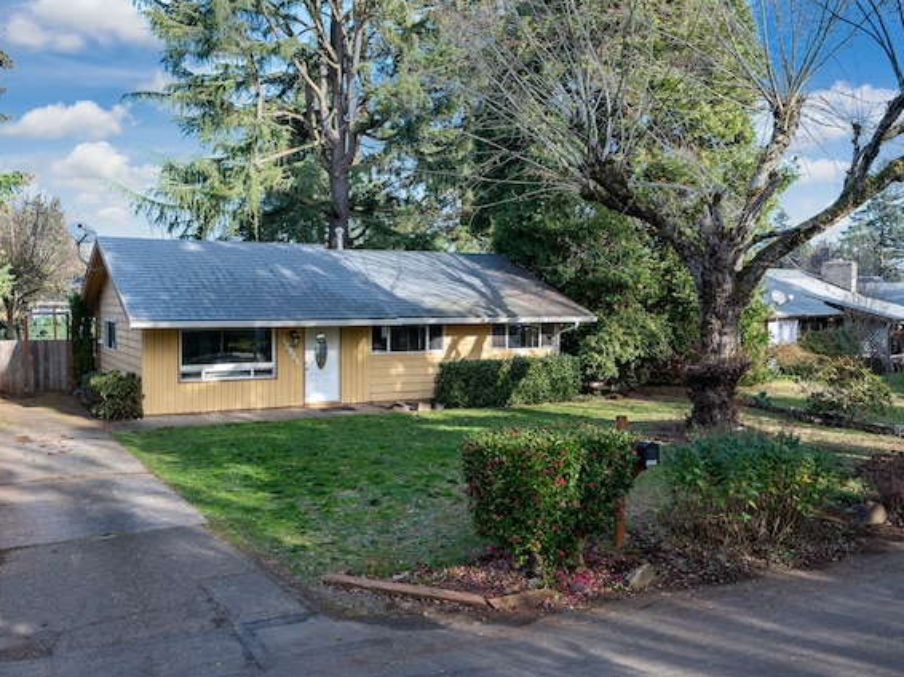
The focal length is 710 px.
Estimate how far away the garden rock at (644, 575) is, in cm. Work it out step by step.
Edge pixels: (628, 586), (656, 569)
Physical size: about 26.3 cm
Size in pixels = sqrt((656 - 628)^2 + (586 - 569)^2) = 33 px
Distance from the camera = focal length * physical size / size in pixels = 710 * 26.3 / 33 = 565.8 cm
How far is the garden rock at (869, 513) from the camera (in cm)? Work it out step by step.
Edge pixels: (856, 515), (887, 515)
Physical size: about 31.3 cm
Size in pixels = 887 - 856 = 31 px
Distance from the camera = focal length * physical size / size in pixels = 710 * 31.3 / 31 = 716.9 cm
